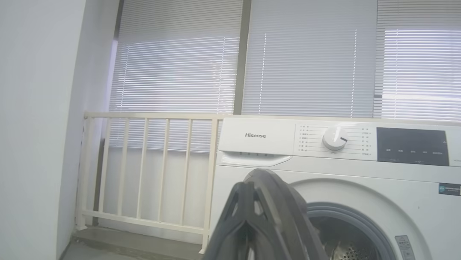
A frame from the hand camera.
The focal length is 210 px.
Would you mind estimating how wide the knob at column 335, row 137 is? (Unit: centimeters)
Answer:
5.0
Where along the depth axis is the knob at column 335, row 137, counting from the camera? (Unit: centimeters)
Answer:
46.0
